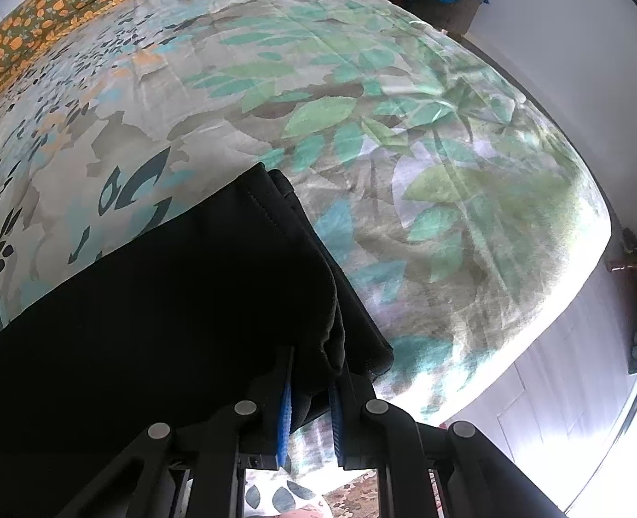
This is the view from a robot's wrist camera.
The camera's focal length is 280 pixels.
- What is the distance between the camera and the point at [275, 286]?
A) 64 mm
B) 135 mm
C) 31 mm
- B) 135 mm
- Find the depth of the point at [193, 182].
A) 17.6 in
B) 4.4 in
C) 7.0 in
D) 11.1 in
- C) 7.0 in
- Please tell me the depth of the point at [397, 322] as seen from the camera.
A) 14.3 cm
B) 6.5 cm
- A) 14.3 cm
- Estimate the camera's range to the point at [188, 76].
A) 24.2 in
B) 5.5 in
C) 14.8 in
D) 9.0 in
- D) 9.0 in
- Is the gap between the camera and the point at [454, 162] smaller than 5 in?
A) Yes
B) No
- B) No
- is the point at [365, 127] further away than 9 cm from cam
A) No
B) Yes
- B) Yes
